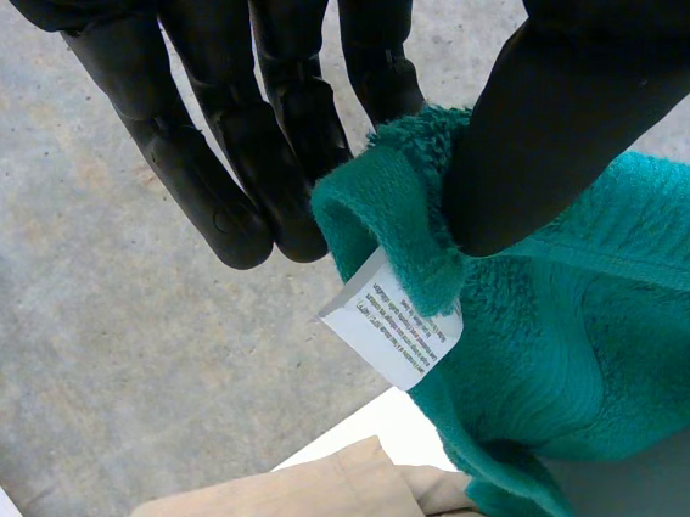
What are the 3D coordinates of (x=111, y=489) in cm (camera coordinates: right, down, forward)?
(-28.6, 28.3, 58.1)

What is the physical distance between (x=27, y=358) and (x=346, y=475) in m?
0.46

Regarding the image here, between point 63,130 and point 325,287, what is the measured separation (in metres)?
0.37

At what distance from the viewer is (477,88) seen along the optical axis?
72.0 centimetres

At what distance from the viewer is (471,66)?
719 millimetres

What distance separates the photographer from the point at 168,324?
0.60 m

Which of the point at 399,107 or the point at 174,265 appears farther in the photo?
the point at 174,265

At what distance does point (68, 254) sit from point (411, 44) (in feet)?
1.77

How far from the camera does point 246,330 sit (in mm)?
624

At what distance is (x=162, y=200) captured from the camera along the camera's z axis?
600 millimetres

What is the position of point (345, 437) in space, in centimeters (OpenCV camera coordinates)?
(0.0, 23.6, 62.4)

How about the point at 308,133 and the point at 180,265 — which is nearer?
the point at 308,133

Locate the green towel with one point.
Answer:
(600,325)

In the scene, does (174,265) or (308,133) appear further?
(174,265)

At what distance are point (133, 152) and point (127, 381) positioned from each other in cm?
28.1

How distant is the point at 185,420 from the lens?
60.2 centimetres

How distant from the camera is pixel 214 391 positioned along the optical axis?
0.61 meters

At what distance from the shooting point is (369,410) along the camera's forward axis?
0.66 meters
